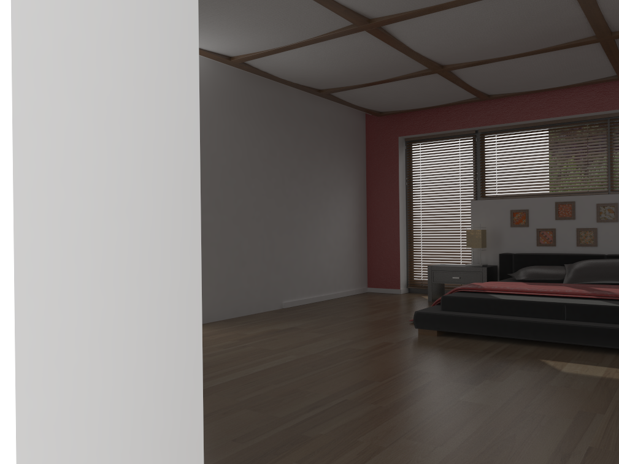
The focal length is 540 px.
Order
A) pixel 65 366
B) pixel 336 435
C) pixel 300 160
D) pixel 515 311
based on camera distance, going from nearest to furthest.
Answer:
pixel 65 366 < pixel 336 435 < pixel 515 311 < pixel 300 160

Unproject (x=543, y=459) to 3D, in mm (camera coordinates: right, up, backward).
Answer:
(850, -825, -1975)

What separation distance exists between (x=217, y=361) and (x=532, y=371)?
6.38 ft

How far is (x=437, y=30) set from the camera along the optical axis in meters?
4.11

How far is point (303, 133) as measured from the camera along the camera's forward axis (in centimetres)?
637

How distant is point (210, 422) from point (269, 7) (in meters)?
2.64

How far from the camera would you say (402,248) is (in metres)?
7.33

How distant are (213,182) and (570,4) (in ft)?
10.6

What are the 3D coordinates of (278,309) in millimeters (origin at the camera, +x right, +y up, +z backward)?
(-340, -846, -5907)

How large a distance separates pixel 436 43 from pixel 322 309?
9.66 ft

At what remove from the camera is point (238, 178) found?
5451mm

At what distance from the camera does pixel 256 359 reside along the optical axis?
3.59 meters

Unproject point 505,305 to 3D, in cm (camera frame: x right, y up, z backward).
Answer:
(149, -56, -412)

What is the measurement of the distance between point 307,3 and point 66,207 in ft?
11.5

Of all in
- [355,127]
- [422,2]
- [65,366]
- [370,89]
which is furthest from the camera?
[355,127]

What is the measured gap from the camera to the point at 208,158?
16.8 ft

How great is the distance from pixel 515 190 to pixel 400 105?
1.73 metres

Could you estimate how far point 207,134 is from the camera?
16.8 ft

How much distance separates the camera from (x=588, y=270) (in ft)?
16.9

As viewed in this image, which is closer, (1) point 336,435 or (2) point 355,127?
(1) point 336,435

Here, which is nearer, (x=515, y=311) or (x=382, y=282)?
(x=515, y=311)

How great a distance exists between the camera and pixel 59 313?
461 millimetres

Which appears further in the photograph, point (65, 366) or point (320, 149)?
point (320, 149)
